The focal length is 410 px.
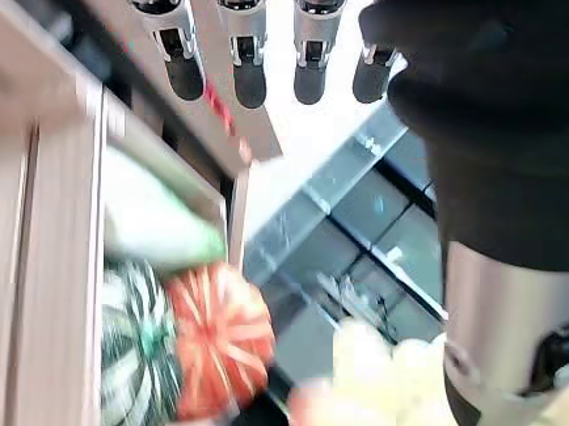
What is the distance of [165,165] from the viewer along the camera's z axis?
536 mm

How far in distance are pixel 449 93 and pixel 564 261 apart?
0.109 ft

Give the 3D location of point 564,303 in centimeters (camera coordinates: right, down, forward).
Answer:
(4.8, 1.5, 7.1)

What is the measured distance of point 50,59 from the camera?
14.01 inches

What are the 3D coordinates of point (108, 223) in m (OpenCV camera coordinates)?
(-0.183, 0.011, 0.424)

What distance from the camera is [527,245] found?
2.58 inches

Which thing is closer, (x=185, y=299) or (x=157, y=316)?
(x=157, y=316)

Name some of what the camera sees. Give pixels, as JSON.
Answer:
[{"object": "small orange pumpkin", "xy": [223, 336]}]

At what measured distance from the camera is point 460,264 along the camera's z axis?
7.6 cm

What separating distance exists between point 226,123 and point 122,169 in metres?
0.208

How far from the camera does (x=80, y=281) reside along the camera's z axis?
1.148ft

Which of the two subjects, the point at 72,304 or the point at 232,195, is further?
the point at 232,195

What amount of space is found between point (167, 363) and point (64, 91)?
307mm

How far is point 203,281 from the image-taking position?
0.649 metres

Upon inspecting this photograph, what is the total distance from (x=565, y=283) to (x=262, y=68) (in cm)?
13.0

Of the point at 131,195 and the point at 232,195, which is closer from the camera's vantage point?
the point at 131,195

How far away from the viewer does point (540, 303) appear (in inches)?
2.84

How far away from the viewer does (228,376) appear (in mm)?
604
